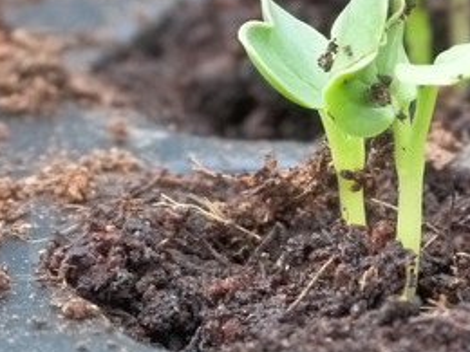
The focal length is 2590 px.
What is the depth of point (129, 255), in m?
0.18
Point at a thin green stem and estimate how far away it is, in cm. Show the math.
Position in the image: (413, 177)
Endpoints: (405, 298), (418, 87)
Apparent size = √((418 − 405)² + (298 − 87)²) = 211 px
True size ≈ 1.4 cm
Depth = focal length × true size / apparent size = 2590 × 1.4 / 211 = 17.2 cm
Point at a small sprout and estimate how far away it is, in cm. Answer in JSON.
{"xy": [373, 82], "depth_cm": 16.8}
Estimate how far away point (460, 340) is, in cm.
16.5
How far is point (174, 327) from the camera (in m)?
0.17
